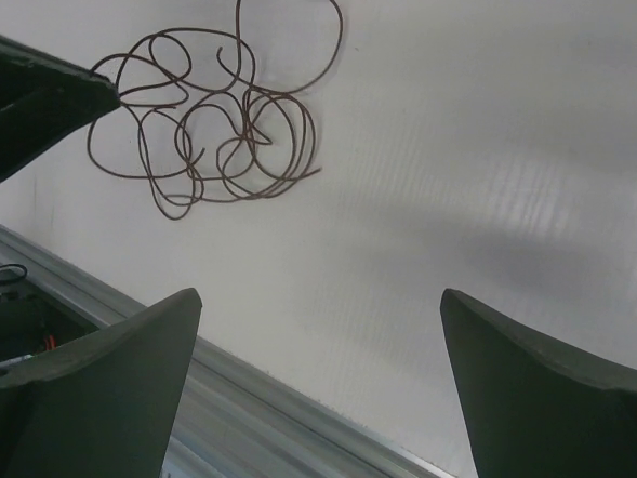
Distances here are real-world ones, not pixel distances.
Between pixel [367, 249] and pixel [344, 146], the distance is 63mm.
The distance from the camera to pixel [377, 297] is 248mm.
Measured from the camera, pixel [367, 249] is 250mm away.
